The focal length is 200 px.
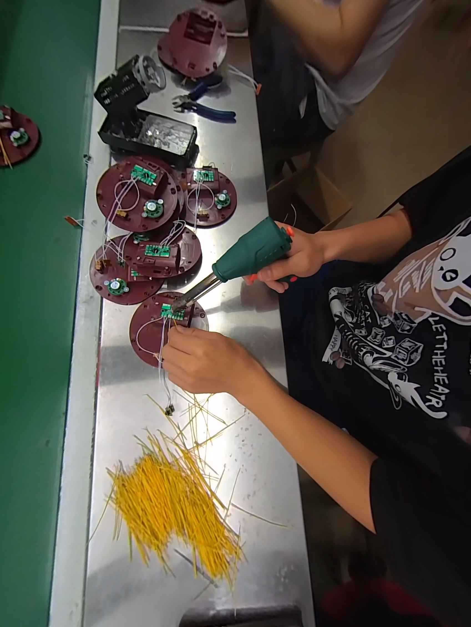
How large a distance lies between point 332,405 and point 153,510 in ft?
1.09

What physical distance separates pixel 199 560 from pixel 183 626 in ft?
0.22

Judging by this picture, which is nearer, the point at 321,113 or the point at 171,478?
the point at 171,478

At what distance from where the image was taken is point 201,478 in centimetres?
28.8

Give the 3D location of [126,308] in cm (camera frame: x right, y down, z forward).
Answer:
(-18.1, -0.9, 32.8)

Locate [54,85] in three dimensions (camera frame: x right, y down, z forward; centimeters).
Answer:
(-97.9, -123.4, 107.2)

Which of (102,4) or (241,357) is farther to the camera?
(102,4)

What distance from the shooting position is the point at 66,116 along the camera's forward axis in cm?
120.2

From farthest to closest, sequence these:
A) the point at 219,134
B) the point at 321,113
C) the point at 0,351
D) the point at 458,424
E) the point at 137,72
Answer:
the point at 0,351 → the point at 321,113 → the point at 219,134 → the point at 137,72 → the point at 458,424

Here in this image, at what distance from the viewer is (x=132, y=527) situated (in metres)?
0.27

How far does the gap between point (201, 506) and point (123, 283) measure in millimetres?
350

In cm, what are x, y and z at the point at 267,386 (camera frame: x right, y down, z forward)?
(4.4, 9.9, 27.0)

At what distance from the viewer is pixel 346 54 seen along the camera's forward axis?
19.12 inches

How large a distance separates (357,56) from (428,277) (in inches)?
26.45

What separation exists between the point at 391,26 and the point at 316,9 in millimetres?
203

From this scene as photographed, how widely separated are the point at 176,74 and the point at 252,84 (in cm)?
17.3

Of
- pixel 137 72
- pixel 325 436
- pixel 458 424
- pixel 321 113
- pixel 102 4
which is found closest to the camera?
pixel 458 424

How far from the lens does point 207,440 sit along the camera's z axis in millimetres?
298

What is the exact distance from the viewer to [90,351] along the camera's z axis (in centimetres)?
31.2

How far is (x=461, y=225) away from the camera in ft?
0.68

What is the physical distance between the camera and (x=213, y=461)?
29.3 centimetres

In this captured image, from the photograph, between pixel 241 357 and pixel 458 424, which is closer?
pixel 458 424

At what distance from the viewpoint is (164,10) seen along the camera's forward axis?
2.053 ft
